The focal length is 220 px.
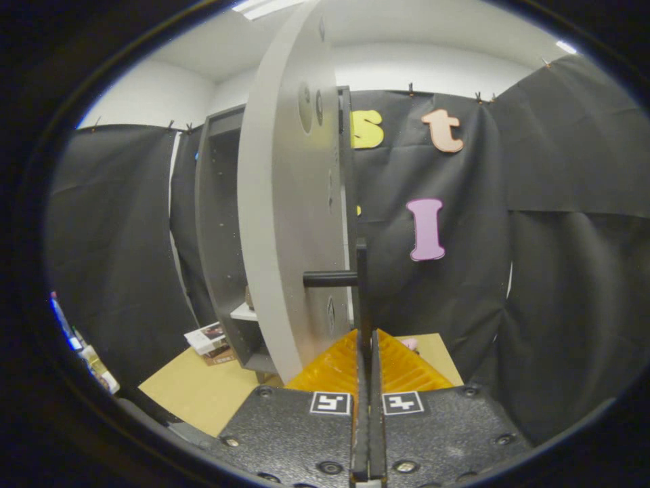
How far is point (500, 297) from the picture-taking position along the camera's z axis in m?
0.89

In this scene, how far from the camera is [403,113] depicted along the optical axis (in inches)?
35.99

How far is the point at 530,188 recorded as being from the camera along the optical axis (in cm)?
63.3

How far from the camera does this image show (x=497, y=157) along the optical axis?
80.3 centimetres

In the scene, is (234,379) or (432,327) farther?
(432,327)

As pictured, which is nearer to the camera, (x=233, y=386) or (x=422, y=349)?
(x=233, y=386)

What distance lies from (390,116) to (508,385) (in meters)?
1.83

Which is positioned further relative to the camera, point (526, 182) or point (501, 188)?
point (501, 188)

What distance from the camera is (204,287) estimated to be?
3.663ft

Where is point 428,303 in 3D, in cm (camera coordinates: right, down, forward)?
(51.9, 35.1, 99.9)

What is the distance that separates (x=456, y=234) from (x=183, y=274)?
1536 millimetres

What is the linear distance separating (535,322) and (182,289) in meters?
1.92

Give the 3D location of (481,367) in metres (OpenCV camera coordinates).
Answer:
(0.962, 0.920, 0.949)

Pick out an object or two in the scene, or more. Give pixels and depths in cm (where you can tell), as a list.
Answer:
- cabinet [217, 230]: 56.9 cm
- small box [212, 341]: 74.6 cm
- door [283, 224]
- bench [195, 390]
- pale shelf [242, 312]: 58.3 cm
- shoe [409, 344]

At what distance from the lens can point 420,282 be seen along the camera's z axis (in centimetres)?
99.3

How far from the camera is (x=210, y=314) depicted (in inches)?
44.58

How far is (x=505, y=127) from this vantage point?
2.257ft

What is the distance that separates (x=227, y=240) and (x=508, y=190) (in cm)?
124.7
